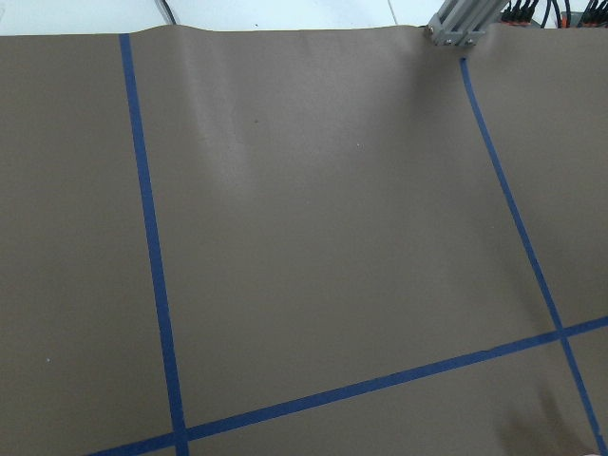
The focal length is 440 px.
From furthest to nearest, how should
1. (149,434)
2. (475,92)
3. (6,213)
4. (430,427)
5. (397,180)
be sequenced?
(475,92) > (397,180) > (430,427) > (6,213) > (149,434)

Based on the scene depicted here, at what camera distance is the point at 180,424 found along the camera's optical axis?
1.195ft

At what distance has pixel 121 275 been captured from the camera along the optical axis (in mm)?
388

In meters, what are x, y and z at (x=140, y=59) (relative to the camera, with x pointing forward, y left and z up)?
(0.456, 0.170, 0.176)

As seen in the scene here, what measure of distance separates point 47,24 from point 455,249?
1.870ft

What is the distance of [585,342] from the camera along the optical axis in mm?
481

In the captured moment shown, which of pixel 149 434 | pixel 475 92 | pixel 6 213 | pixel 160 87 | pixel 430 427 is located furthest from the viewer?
pixel 475 92

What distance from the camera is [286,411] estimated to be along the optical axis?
0.386 meters

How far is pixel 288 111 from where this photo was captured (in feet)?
1.572

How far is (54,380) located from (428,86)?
0.494 metres

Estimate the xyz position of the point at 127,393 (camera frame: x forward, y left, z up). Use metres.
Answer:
(0.362, 0.145, -0.135)

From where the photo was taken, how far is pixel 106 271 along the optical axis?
1.269 ft

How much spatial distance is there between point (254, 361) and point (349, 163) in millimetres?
227

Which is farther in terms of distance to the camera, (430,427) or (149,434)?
(430,427)

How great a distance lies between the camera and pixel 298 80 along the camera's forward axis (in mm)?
495

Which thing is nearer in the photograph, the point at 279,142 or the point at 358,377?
the point at 358,377

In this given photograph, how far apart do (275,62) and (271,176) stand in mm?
140

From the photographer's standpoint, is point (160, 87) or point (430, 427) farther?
point (160, 87)

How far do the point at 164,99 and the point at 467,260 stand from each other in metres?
0.361

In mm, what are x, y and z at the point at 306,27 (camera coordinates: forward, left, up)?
(653, -3, 301)

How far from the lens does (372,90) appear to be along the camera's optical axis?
514mm

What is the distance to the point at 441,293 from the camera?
0.457m

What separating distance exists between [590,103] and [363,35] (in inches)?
12.96
